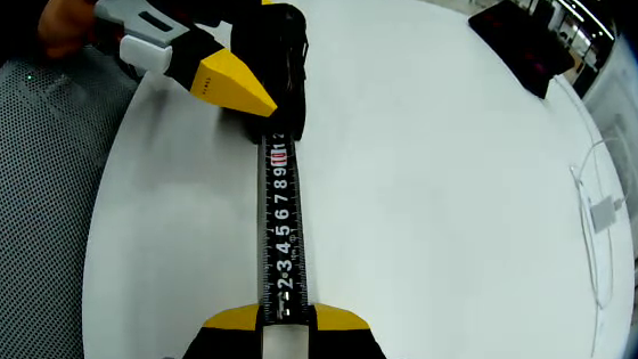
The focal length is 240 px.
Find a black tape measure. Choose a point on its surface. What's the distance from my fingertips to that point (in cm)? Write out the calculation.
Where the fingertips would meet: at (293, 295), depth ≈ 12.5 cm
Black tape measure: at (285, 300), depth ≈ 10.8 cm
Forward = object depth - fingertip depth = 10.8 - 12.5 = -1.7 cm
Right of the fingertips ≈ -0.4 cm
Down from the fingertips ≈ -0.6 cm
Total distance = √(forward² + right² + down²) = √((-1.7)² + (-0.4)² + (-0.6)²) = 1.8 cm
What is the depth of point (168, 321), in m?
0.122
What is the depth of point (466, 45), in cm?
23.6
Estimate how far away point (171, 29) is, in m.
0.113
